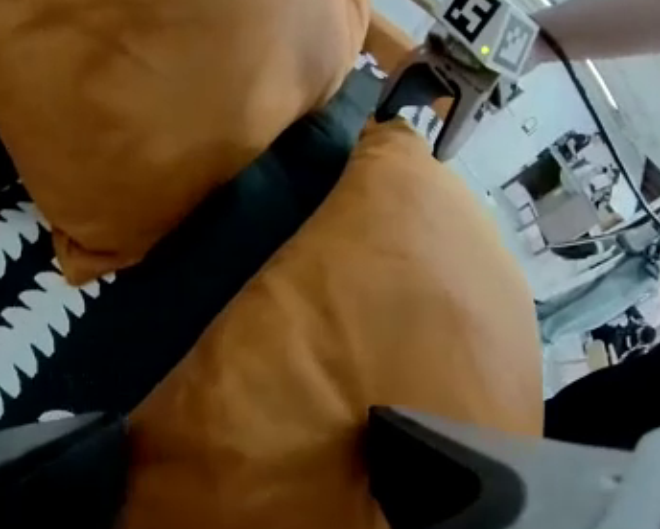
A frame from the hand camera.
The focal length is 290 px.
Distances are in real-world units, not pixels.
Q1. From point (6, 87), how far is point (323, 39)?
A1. approximately 10.4 inches

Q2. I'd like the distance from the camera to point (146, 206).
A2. approximately 6.2 inches

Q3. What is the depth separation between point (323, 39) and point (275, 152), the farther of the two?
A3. approximately 2.3 inches

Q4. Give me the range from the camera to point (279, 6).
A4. approximately 6.5 inches

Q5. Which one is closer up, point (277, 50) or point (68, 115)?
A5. point (68, 115)

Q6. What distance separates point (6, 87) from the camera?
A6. approximately 2.5 inches

